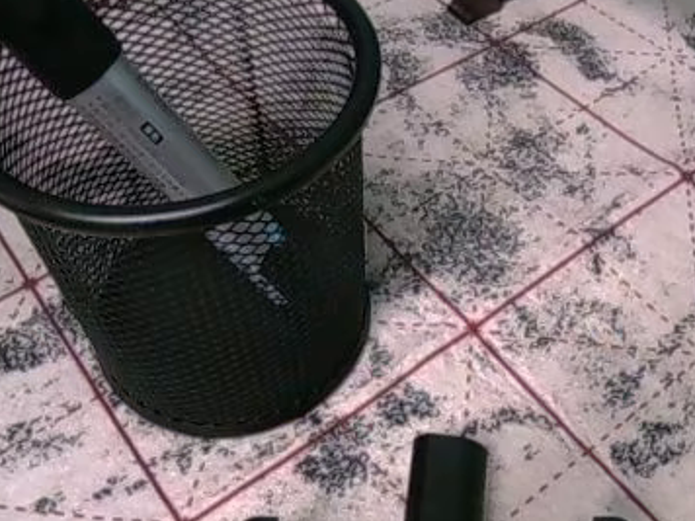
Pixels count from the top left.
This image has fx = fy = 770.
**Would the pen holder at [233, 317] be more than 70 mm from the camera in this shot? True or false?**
true

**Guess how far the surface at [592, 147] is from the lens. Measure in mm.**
276 mm

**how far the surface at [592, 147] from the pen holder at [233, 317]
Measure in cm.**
16.3 cm

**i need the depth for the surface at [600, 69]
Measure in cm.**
30.2 cm

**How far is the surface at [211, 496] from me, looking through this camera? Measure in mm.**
204 mm

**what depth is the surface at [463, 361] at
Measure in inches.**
8.9 in

